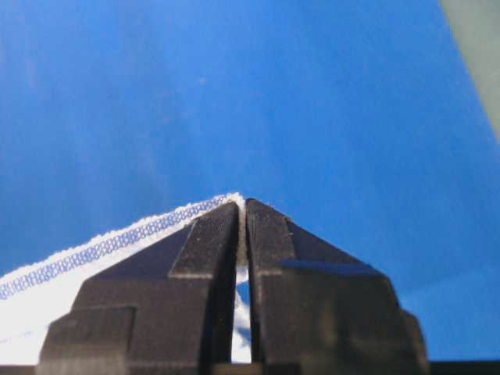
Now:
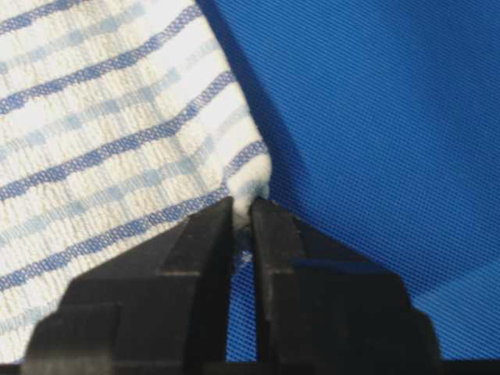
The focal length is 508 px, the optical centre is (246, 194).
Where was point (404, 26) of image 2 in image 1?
[375, 134]
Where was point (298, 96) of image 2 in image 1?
[305, 175]
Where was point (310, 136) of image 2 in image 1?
[311, 200]
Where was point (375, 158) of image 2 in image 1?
[351, 216]
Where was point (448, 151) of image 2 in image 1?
[399, 214]
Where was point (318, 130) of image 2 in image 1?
[316, 197]
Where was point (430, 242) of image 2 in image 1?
[383, 270]
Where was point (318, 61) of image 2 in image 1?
[319, 154]
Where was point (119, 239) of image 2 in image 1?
hidden
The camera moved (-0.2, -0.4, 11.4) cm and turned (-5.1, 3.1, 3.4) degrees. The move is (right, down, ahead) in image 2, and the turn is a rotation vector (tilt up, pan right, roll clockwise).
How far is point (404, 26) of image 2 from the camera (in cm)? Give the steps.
Match in image 1: (375, 134)
Lens distortion: small
Corrected for the turn = (375, 134) rotated by (5.1, -3.1, -3.4) degrees = (343, 82)
Shift in x = 343 - 404 = -61 px
Pixels from centre = 343 - 246 = 97 px
Depth = (focal length * move right - pixels from centre * move ahead) / shift = (508 * (-0.2) - 97 * 11.4) / (-61) = (-101.6 - 1105.8) / (-61) = -1207.4 / (-61) = 19.8 cm
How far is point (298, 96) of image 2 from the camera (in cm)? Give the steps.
Match in image 1: (305, 175)
Lens distortion: small
Corrected for the turn = (305, 175) rotated by (5.1, -3.1, -3.4) degrees = (275, 127)
Shift in y = 127 - 96 = 31 px
Pixels from centre = 127 - 194 = -67 px
Depth = (focal length * move down - pixels from centre * move ahead) / shift = (508 * (-0.4) - (-67) * 11.4) / 31 = (-203.2 - (-763.8)) / 31 = 560.6 / 31 = 18.1 cm
